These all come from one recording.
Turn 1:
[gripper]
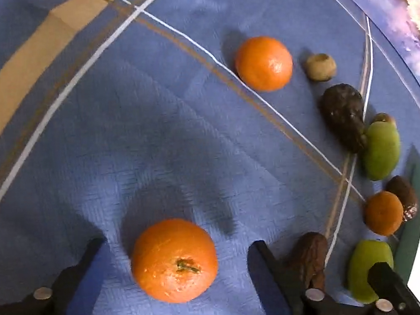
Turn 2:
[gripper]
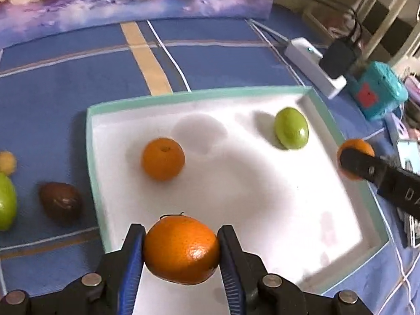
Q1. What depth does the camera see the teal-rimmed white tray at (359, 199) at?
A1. about 0.261 metres

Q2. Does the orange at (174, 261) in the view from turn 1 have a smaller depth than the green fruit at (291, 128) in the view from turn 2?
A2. yes

